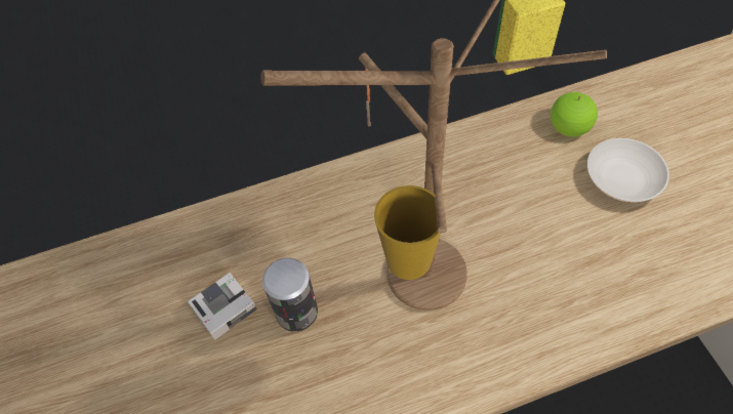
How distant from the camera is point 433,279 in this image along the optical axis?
1006 mm

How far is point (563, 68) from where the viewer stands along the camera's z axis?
2.33 metres

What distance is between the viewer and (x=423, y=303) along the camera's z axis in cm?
98.4

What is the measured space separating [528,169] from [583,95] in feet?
0.53

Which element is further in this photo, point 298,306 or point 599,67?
point 599,67

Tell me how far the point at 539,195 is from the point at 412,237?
0.39 m

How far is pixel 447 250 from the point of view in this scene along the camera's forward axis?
3.390 feet

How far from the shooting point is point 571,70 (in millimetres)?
2326

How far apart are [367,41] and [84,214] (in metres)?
1.19

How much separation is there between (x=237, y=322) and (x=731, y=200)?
0.84 meters

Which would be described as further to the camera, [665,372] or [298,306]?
[665,372]

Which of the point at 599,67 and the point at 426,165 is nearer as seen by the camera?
the point at 426,165

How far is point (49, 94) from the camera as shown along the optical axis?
2381 millimetres

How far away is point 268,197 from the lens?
1.12 metres

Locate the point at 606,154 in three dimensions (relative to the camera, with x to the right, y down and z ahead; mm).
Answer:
(420, -92, 1125)

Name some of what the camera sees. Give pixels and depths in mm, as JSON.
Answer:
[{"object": "box", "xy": [222, 305], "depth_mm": 984}, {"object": "can", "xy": [290, 294], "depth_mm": 883}, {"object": "cup", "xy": [407, 224], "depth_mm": 783}, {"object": "sponge", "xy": [528, 25], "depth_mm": 697}]

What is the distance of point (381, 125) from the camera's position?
222.4 cm

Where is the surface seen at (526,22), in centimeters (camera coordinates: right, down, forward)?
(17.2, -20.0, 69.2)
